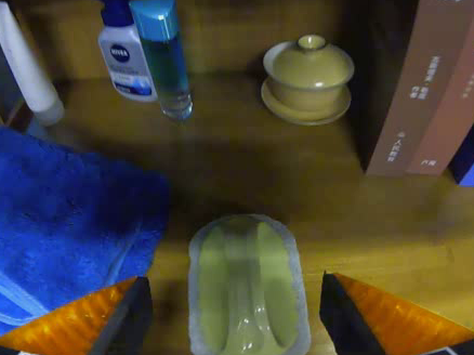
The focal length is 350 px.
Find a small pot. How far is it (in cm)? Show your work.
Position in the image: (308, 65)
Edge pixels: (270, 76), (352, 76)
Span in the image = 352 - 270 = 82 px
Physical span ≈ 7.3 cm
Distance = focal length · physical span / span in the image = 350 · 7.3 / 82 = 31.2 cm
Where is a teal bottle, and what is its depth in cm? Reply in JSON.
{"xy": [155, 9], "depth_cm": 25.2}
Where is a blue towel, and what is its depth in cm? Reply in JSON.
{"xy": [53, 211], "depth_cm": 20.6}
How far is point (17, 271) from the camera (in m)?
0.175
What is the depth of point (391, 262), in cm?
23.0
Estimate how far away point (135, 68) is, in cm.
33.4
